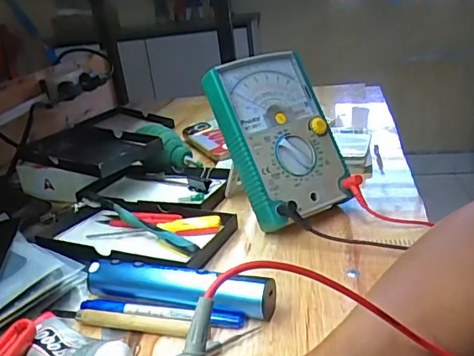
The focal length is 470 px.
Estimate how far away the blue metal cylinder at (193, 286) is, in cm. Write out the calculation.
Edges: (87, 276), (276, 299)
Actual size across the line of sight: about 14.8 cm
Size in the image = sqrt((276 - 87)^2 + (299 - 276)^2) = 190 px
Depth = focal length * actual size / size in the image = 470 * 14.8 / 190 = 36.6 cm
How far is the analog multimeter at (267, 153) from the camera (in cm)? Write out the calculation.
Edges: (244, 58), (309, 216)
Actual size across the line of sight: about 17.1 cm
Size in the image = sqrt((309 - 244)^2 + (216 - 58)^2) = 171 px
Depth = focal length * actual size / size in the image = 470 * 17.1 / 171 = 47.0 cm
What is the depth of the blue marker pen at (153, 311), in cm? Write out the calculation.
Edges: (81, 302), (244, 322)
Actual size across the line of sight: about 12.4 cm
Size in the image = sqrt((244 - 81)^2 + (322 - 302)^2) = 164 px
Depth = focal length * actual size / size in the image = 470 * 12.4 / 164 = 35.5 cm
